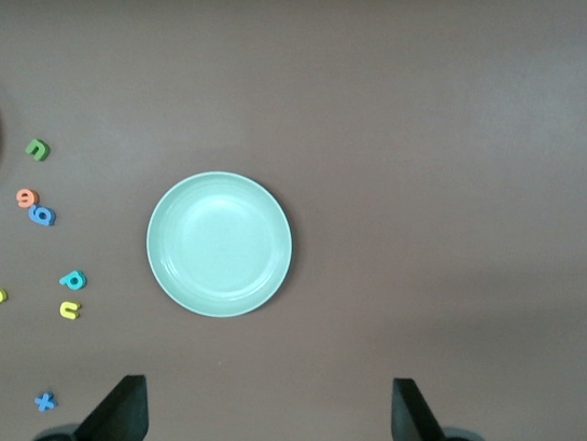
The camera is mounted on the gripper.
Lining up the fingers on the green plate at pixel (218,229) means moving them 101 millimeters left and 20 millimeters up.
